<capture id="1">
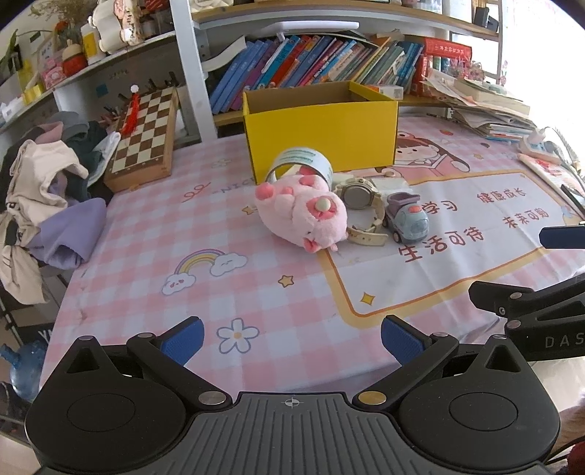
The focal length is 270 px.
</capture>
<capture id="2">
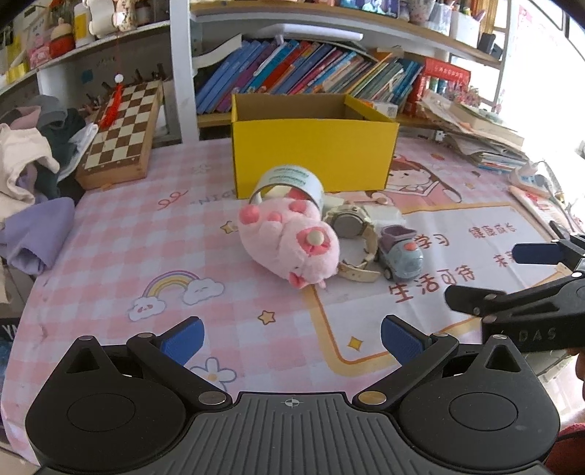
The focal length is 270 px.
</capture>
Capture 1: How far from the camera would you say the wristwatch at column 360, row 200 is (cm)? 33.9 cm
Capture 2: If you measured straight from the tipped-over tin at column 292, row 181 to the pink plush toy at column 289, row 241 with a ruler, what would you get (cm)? 7.4 cm
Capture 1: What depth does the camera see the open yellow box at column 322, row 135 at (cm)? 38.2 cm
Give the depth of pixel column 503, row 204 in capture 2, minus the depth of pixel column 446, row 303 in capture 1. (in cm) 21.0 cm
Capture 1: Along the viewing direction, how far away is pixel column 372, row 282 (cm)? 26.9 cm
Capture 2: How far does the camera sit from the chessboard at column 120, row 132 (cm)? 42.4 cm
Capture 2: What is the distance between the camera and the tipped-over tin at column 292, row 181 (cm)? 27.5 cm
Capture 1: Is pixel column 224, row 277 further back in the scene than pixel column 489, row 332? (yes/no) yes
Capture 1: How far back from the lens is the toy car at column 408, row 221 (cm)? 28.4 cm
